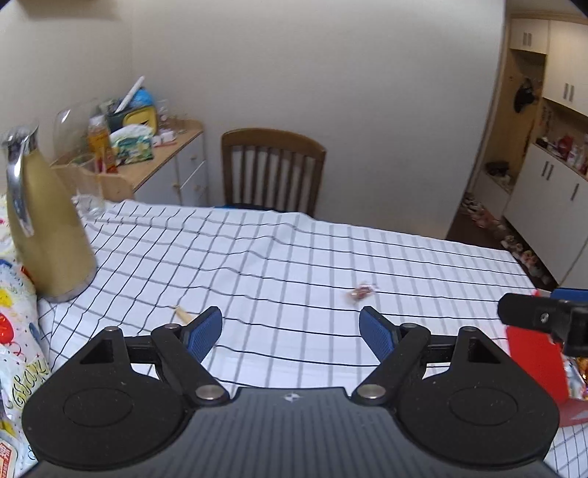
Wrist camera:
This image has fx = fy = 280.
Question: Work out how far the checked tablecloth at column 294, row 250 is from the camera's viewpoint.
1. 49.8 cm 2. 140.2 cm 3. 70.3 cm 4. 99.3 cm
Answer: 1

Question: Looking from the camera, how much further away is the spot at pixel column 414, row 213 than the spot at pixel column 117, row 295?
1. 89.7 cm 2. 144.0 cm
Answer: 1

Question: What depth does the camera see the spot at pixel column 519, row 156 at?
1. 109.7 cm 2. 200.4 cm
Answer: 2

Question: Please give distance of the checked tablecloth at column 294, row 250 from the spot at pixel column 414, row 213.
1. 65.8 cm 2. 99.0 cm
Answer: 2

